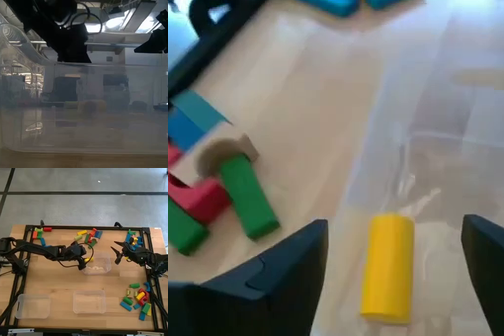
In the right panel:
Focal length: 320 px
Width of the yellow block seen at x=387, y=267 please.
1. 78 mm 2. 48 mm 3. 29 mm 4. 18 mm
3
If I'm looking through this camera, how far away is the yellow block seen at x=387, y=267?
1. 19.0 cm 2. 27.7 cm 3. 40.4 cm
1
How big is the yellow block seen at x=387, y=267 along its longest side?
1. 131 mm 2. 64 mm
2
